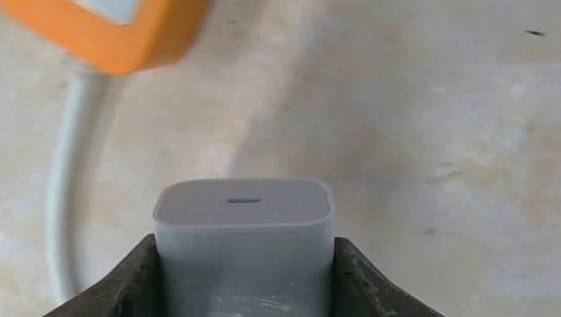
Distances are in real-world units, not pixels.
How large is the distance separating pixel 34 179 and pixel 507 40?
16.5 centimetres

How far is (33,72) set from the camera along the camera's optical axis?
0.18 meters

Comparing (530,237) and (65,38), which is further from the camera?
(530,237)

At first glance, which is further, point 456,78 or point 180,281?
point 456,78

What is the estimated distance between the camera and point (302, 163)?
0.18m

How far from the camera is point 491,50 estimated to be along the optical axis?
0.16 metres

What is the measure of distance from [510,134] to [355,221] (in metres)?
0.05

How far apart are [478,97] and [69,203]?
0.14 meters

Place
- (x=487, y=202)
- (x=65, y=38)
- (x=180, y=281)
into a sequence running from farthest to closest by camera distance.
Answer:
(x=487, y=202) → (x=65, y=38) → (x=180, y=281)

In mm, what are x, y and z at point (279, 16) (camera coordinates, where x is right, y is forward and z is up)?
(0, 165, 43)

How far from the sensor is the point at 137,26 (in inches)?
5.57

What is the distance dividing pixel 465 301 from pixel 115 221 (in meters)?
0.12

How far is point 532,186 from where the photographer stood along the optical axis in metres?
0.17

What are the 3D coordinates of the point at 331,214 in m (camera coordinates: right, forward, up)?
(0.011, 0.123, -0.013)

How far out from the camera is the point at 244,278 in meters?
0.12

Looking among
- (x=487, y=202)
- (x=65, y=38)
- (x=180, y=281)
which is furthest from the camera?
(x=487, y=202)

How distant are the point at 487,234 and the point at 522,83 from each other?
48 millimetres

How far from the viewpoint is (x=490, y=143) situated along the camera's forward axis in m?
0.16

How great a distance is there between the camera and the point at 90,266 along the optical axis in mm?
202

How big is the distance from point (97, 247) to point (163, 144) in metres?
0.05

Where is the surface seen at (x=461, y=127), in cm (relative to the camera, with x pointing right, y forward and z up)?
(5.4, 16.5, 0.9)

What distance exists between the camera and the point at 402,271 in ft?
0.59

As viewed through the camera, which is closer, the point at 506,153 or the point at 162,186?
the point at 506,153
